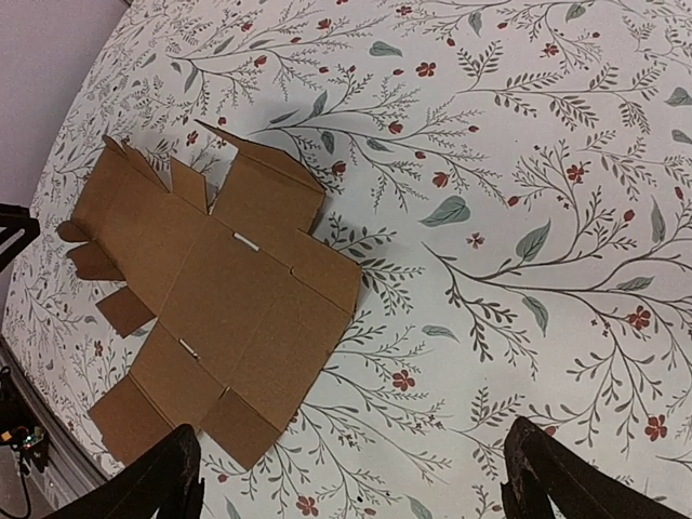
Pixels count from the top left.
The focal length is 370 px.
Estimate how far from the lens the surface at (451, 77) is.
approx. 260 mm
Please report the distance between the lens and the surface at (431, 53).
approx. 270 mm
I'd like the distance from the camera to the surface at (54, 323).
approx. 377 mm
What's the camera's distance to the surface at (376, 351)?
approx. 238 mm
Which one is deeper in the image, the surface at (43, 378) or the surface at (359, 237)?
the surface at (43, 378)
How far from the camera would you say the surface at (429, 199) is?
approx. 247 mm
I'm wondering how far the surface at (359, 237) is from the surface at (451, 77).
approx. 148 mm
